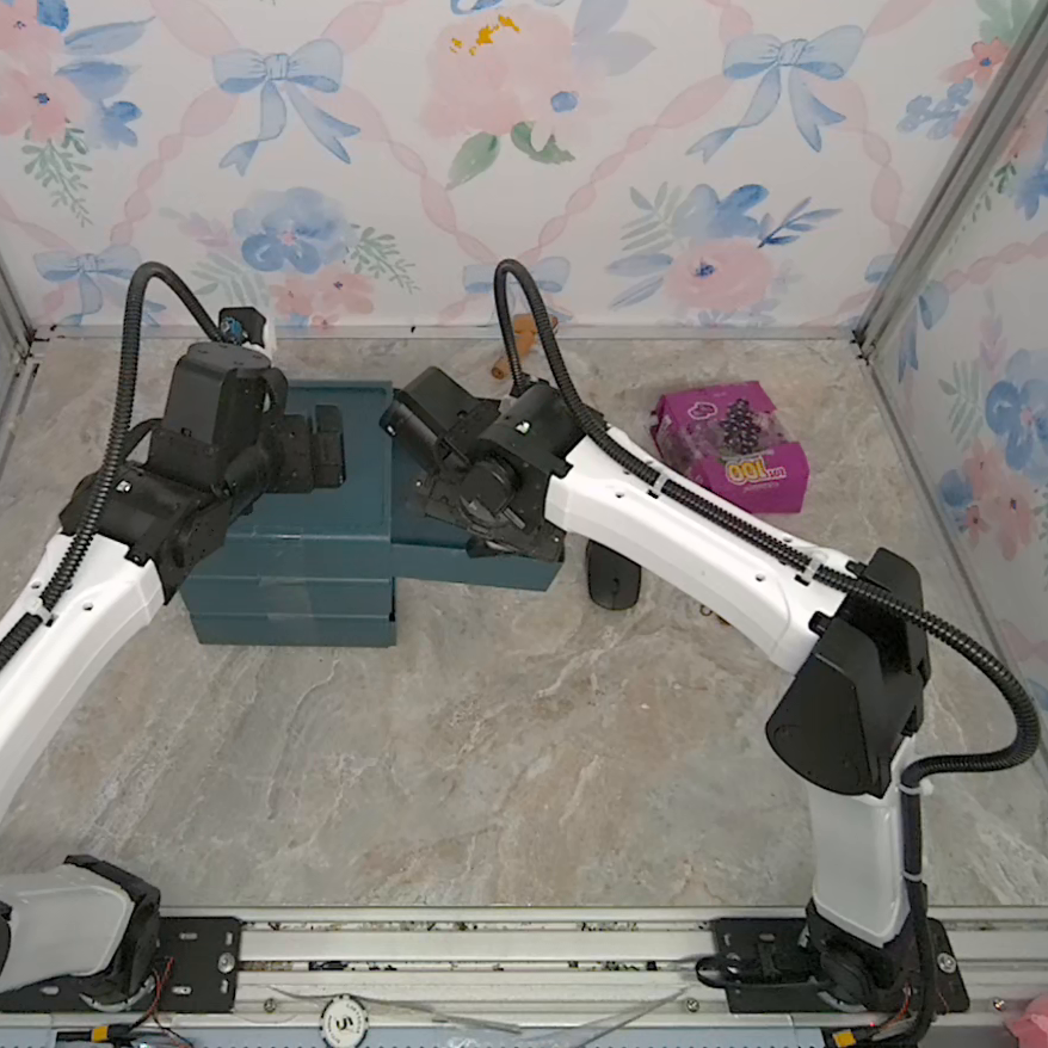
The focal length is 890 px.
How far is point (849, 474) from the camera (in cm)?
109.1
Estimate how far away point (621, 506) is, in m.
0.551
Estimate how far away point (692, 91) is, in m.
1.006
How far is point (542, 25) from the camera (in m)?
0.946
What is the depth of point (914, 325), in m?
1.184
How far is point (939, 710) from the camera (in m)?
0.906
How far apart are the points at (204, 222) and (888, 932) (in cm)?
99.5
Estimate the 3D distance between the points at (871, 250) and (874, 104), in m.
0.220
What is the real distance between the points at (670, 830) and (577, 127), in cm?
75.3
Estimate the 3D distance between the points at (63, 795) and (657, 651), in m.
0.612
